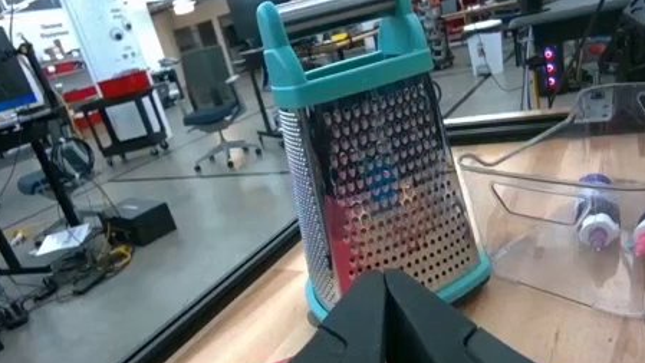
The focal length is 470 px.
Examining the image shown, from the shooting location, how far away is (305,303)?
16.84 inches

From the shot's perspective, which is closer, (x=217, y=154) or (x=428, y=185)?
(x=428, y=185)

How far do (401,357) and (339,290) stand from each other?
0.265 meters

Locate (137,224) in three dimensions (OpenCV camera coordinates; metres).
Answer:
(-1.165, 0.274, 2.962)

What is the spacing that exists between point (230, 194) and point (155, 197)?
2.666 feet

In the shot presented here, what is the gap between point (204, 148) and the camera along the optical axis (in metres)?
5.072

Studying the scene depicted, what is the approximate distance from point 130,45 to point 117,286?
3189 mm

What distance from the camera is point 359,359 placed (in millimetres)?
63

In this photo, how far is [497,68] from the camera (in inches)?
196.18

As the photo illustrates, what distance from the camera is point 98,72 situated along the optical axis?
15.692 feet

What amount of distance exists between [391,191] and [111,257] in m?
2.900

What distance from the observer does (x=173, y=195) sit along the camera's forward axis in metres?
3.906

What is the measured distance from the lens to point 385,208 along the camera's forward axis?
0.333 m

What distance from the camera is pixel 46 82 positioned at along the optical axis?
284.8cm

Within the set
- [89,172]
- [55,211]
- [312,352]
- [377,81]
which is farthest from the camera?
[55,211]

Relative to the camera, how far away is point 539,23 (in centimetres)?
99.5

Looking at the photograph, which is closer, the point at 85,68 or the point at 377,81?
the point at 377,81

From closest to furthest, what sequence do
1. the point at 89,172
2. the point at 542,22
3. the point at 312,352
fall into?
the point at 312,352
the point at 542,22
the point at 89,172

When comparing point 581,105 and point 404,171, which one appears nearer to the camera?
point 404,171

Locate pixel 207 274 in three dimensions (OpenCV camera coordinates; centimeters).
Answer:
(-59.2, 48.5, 240.8)

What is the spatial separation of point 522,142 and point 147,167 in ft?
16.206

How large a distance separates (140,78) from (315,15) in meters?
4.807

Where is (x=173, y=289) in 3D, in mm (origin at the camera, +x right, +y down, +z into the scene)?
(-755, 547, 2356)
